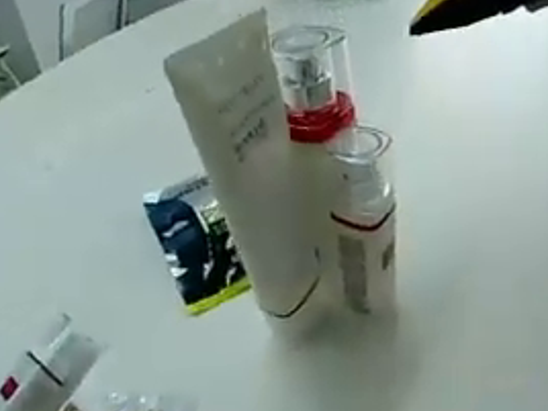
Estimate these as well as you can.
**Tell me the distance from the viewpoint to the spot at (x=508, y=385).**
20.4 cm

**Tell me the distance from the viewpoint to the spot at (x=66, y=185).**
47.6 cm

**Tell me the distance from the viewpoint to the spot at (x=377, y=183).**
19.8 cm

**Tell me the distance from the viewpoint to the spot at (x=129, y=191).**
43.1 cm

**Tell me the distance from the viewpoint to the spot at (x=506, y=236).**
29.0 cm

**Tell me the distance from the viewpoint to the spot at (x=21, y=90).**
91.6 cm

